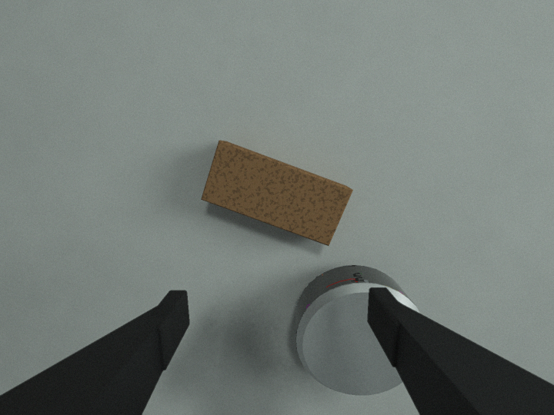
Query: how far apart the box at (x=275, y=193) and the can at (x=345, y=331)
Answer in centimeters.
Result: around 9.9 cm
Query: How distant is the surface at (x=324, y=284) from the surface at (x=173, y=171)? Answer in centimeters.
Result: around 13.1 cm
Query: Tell me how far into the scene the box at (x=275, y=193) sits, measured from the camera. Answer in centimeters.
Result: around 16.5 cm
Query: Let me check the distance from the surface at (x=499, y=224) to the surface at (x=390, y=8). Answer in centimeters.
Result: around 16.0 cm
Query: For this image, determine the depth of the can at (x=345, y=331). Answer in centimeters.
Result: around 16.7 cm
Query: For this image, determine the depth of the surface at (x=173, y=171). Answer in centimeters.
Result: around 18.6 cm
Query: How far does the surface at (x=343, y=345) lie from the point of view of this shot? Answer in centimeters.
Result: around 16.9 cm
Query: please estimate depth for the surface at (x=390, y=8)
Answer in centimeters.
Result: around 15.8 cm
